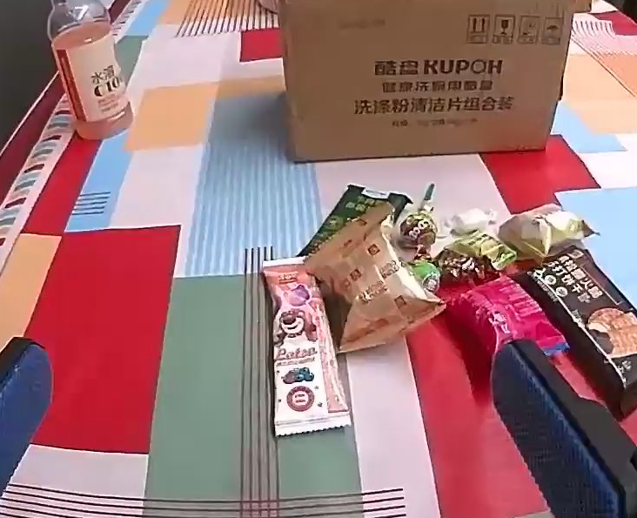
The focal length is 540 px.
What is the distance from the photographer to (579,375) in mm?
291

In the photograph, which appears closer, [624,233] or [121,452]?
[121,452]

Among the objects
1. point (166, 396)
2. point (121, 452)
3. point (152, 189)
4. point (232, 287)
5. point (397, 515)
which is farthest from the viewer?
point (152, 189)

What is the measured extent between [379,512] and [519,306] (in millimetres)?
140

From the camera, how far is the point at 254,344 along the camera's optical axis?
323 mm

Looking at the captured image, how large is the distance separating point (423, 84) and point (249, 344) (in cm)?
23.5

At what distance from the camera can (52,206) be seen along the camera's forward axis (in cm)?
42.0

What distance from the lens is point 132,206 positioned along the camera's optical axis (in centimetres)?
42.0

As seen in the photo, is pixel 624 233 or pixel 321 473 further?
pixel 624 233

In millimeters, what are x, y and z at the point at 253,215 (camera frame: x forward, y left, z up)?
(407, 49, 33)

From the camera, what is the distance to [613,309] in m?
0.304

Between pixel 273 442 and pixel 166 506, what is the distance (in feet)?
0.218

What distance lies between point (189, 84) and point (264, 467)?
447 mm

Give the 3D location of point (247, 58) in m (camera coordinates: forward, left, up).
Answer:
(0.612, 0.084, 0.241)

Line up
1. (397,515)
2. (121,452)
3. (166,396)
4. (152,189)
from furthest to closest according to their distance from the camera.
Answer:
(152,189) → (166,396) → (121,452) → (397,515)

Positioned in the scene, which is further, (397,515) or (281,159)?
(281,159)

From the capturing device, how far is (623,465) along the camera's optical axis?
0.071 m

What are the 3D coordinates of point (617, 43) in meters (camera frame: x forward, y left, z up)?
(0.636, -0.437, 0.291)

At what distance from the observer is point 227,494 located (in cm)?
25.5

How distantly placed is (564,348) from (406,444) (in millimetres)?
111

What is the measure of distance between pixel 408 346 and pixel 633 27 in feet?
2.286

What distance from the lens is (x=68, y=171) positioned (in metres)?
0.457

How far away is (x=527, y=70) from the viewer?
38.8 centimetres
